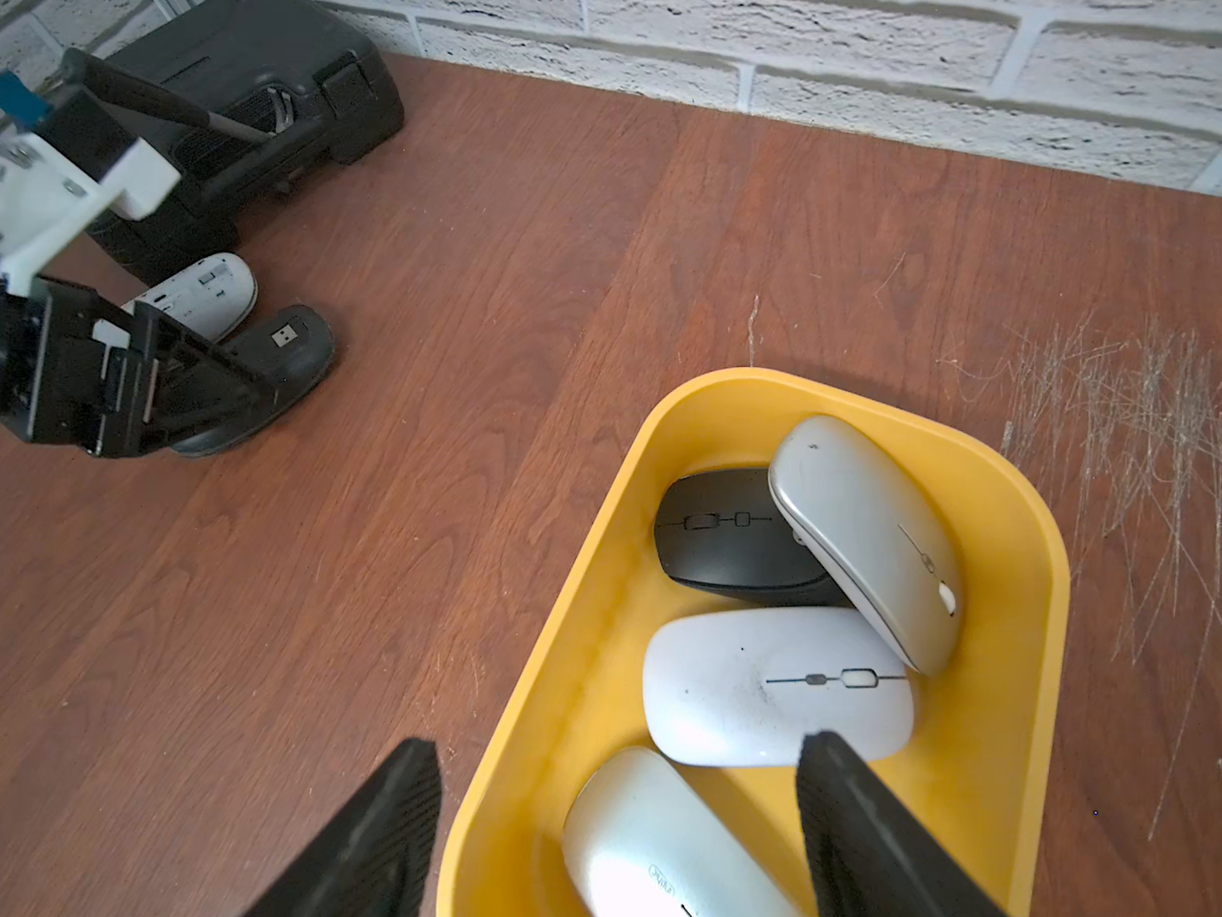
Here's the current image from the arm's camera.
Suppose the glossy white mouse at 653,855 stays put and the silver mouse at 862,537 gets nudged away from it. Seen from the camera, does the silver mouse at 862,537 slide left or right?
[A] right [B] left
A
Trimming the picture from its left side, which would disappear sooner: the silver mouse at 862,537 or the glossy white mouse at 653,855?
[A] the glossy white mouse [B] the silver mouse
A
If you cut the photo in half but wanted to keep the part of the black case at 244,68, which half would you keep, left or right?
[A] right [B] left
B
